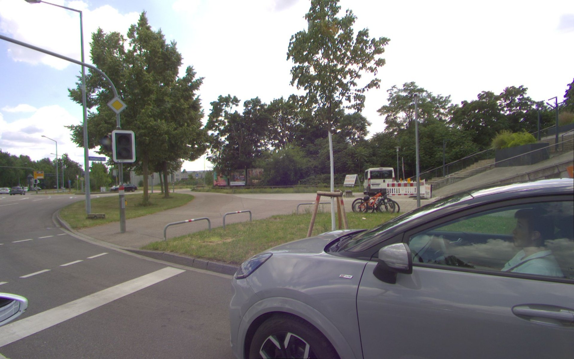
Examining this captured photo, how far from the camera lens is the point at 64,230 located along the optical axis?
10.2 meters

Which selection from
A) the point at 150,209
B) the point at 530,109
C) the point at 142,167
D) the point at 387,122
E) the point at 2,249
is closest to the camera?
the point at 2,249

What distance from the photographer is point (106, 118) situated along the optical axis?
631 inches

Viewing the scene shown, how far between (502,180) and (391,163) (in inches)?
1122

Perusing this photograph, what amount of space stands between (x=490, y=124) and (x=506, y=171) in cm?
2447

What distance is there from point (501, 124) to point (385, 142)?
48.1ft

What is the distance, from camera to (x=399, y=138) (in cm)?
4397

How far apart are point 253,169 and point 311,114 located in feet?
145

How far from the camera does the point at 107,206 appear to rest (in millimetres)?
19303

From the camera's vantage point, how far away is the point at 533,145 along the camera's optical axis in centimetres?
1716

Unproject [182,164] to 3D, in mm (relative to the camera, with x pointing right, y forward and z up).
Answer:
(-11910, 33309, 2177)

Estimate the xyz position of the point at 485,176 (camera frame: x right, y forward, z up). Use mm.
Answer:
(13143, 19513, 527)

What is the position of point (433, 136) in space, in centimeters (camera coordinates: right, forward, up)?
(2060, 4127, 658)

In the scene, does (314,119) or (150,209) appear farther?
(150,209)

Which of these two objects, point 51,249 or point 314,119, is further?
point 51,249

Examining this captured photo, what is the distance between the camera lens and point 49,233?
9484 mm

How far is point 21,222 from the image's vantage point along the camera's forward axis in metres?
12.2

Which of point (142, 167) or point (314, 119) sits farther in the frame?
point (142, 167)

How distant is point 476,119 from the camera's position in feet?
124

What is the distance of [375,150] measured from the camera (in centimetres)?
4572

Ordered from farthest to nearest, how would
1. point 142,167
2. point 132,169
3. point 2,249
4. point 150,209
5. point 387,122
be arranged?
1. point 387,122
2. point 132,169
3. point 142,167
4. point 150,209
5. point 2,249

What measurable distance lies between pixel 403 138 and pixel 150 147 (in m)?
34.7

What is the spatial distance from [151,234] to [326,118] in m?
6.58
